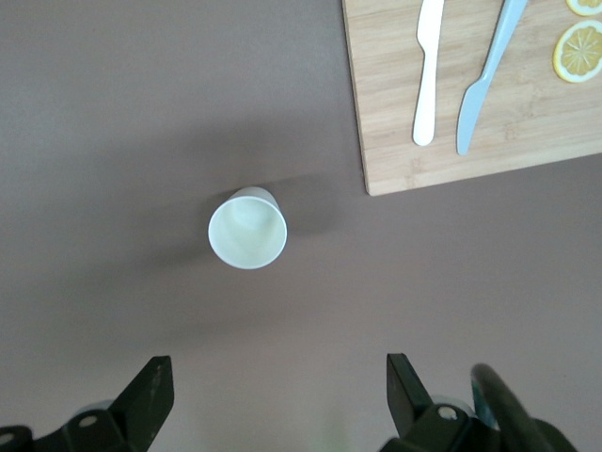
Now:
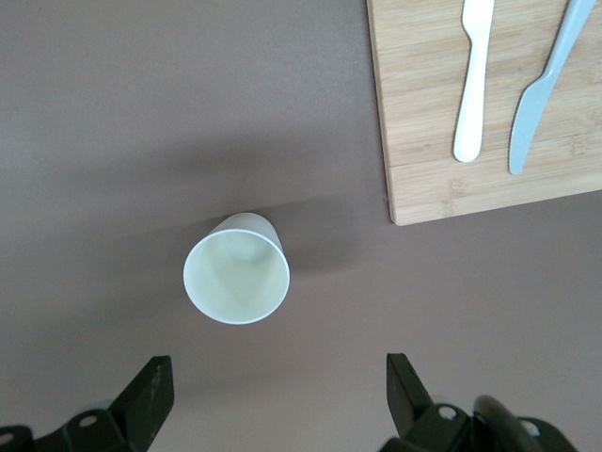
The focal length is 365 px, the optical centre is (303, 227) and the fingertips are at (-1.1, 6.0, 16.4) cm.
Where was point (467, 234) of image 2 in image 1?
[427, 203]
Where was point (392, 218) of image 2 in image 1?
[367, 190]
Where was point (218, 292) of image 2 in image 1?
[233, 246]
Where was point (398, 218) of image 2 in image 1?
[371, 190]
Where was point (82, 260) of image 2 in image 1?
[120, 225]
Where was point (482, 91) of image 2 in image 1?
[433, 90]
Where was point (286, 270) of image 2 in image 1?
[285, 228]
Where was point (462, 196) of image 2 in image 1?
[421, 172]
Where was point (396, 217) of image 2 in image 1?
[370, 189]
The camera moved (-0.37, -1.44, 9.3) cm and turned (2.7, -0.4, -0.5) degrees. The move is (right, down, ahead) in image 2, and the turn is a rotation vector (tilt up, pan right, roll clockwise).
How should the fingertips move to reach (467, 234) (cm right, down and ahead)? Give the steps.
Match in image 1: (427, 203)
Lens distortion: small
Corrected for the turn = (427, 203) rotated by (-2.7, 0.4, 0.5) degrees = (430, 221)
Disparity in x = 430 − 467 = -37 px
Pixels from centre = 430 − 303 = 127 px
Depth = (focal length × move right − pixels from centre × move ahead) ÷ disparity = (365 × (-0.37) − 127 × 9.3) ÷ (-37) = (-135.05 − 1181.1) ÷ (-37) = -1316.15 ÷ (-37) = 35.6 cm
Right of the camera = (x − centre x) × depth ÷ focal length = (467 − 303) × 35.6 ÷ 365 = 16.0 cm
Down from the camera = (y − centre y) × depth ÷ focal length = (234 − 227) × 35.6 ÷ 365 = 0.7 cm
From the fingertips = (right, down, depth) − fingertips = (16.0, 0.7, 35.6) − (-1.1, 6.0, 16.4) = (17.1, -5.3, 19.2) cm
Would closing now pinch that exact spot? no
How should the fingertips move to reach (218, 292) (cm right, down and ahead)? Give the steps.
Match in image 1: (233, 246)
Lens distortion: small
Corrected for the turn = (233, 246) rotated by (-2.7, 0.4, 0.5) degrees = (235, 263)
Disparity in y = 263 − 292 = -29 px
Pixels from centre = 263 − 227 = 36 px
Depth = (focal length × move down − pixels from centre × move ahead) ÷ disparity = (365 × (-1.44) − 36 × 9.3) ÷ (-29) = (-525.6 − 334.8) ÷ (-29) = -860.4 ÷ (-29) = 29.7 cm
Right of the camera = (x − centre x) × depth ÷ focal length = (218 − 303) × 29.7 ÷ 365 = -6.9 cm
Down from the camera = (y − centre y) × depth ÷ focal length = (292 − 227) × 29.7 ÷ 365 = 5.3 cm
From the fingertips = (right, down, depth) − fingertips = (-6.9, 5.3, 29.7) − (-1.1, 6.0, 16.4) = (-5.8, -0.7, 13.3) cm
Would closing now pinch that exact spot? no
